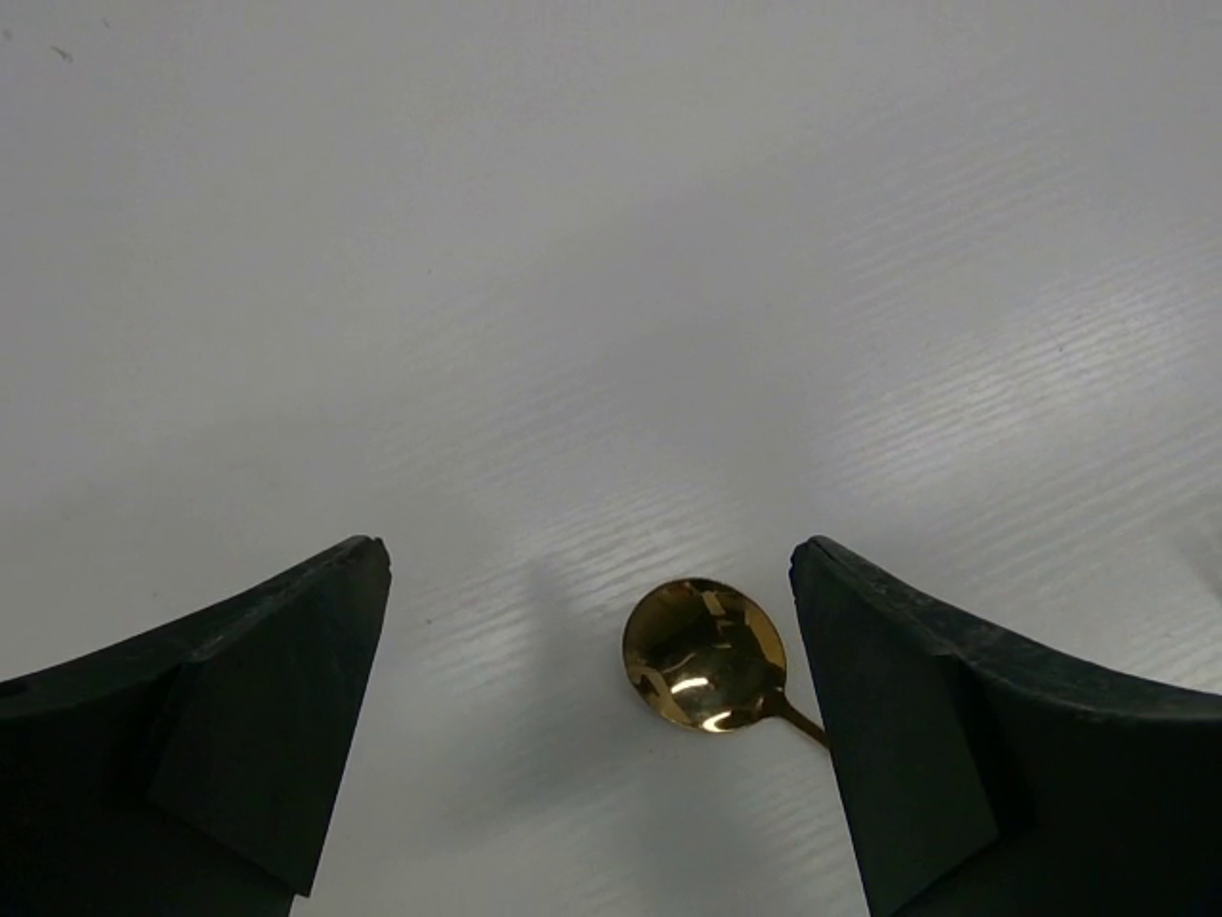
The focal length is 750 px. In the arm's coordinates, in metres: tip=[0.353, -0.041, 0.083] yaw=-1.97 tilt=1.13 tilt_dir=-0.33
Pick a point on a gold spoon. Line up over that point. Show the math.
Gold spoon: at (701, 648)
Spot straight below the gripper: (632, 580)
Error right in the image ≈ 0.020 m
Error up in the image ≈ -0.020 m
Image right, in the arm's axes = (cos(yaw), sin(yaw)) = (cos(-1.97), sin(-1.97)) = (-0.389, -0.921)
Image up, in the arm's axes = (-sin(yaw), cos(yaw)) = (0.921, -0.389)
Move = error right × image right + error up × image up = 0.020 × (-0.389, -0.921) + (-0.020) × (0.921, -0.389) = (-0.026, -0.011) m
New position = tip + move = (0.353, -0.041) + (-0.026, -0.011) = (0.327, -0.052) m
Length of the move = √((-0.026)² + (-0.011)²) = 0.028 m
Lined up before the move (within 0.02 m)? 0.028 ≥ 0.02, so no
